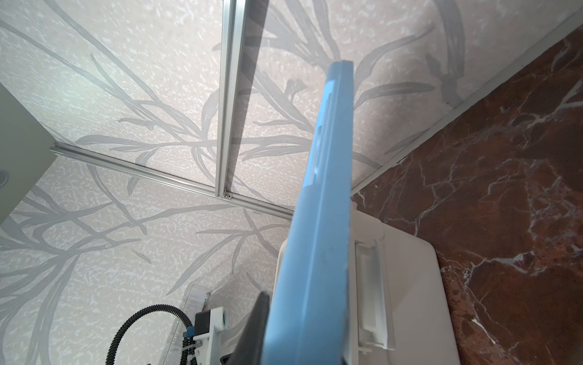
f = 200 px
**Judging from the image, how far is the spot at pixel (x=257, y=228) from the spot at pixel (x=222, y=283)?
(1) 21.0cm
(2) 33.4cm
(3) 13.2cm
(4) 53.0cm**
1

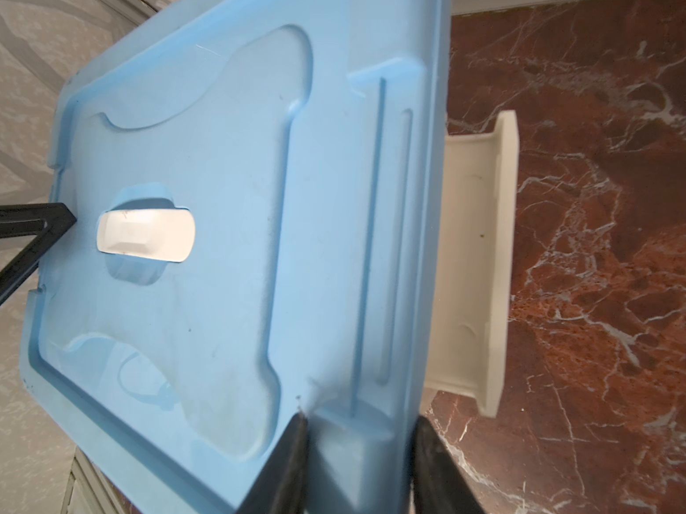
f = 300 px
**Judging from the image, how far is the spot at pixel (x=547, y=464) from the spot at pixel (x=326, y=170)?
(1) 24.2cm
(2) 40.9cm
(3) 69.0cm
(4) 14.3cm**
1

